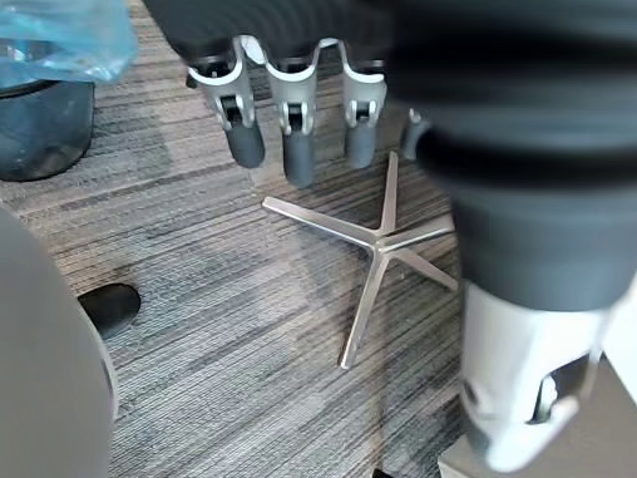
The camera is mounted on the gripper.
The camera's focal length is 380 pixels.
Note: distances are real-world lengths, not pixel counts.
1. Distance of pixel (x=182, y=202) relative to pixel (x=134, y=285)?
~14.2 cm
2. Estimate the distance that separates pixel (x=213, y=291) and pixel (x=163, y=84).
~34.6 cm
3. Find the depth of pixel (x=159, y=23).
~7.9 cm
4. What's the distance to pixel (x=182, y=202) from the camera position?
~60.7 cm
5. Can you estimate how far pixel (x=159, y=23) is from pixel (x=138, y=350)?
~54.6 cm
6. Can you tell how far pixel (x=142, y=361) is from the camera?
~54.0 cm
7. i need the depth for pixel (x=213, y=291)
~60.0 cm
8. Checking: how far is pixel (x=163, y=84) from my camera right now?
~63.6 cm
